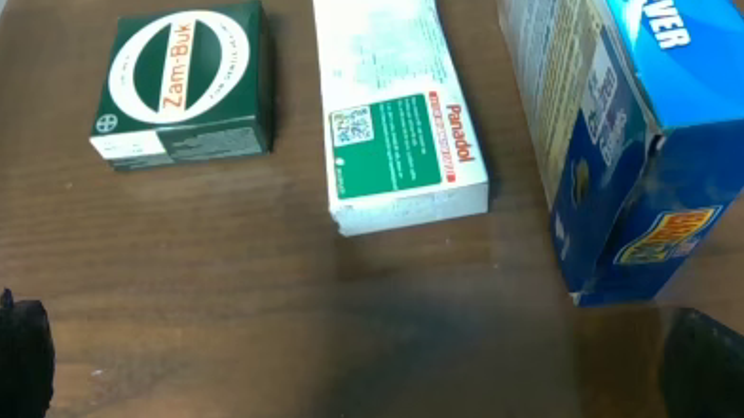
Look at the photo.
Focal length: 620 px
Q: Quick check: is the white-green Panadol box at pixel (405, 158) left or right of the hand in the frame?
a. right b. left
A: a
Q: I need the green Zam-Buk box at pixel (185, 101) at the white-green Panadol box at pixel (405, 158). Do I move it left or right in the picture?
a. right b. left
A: a
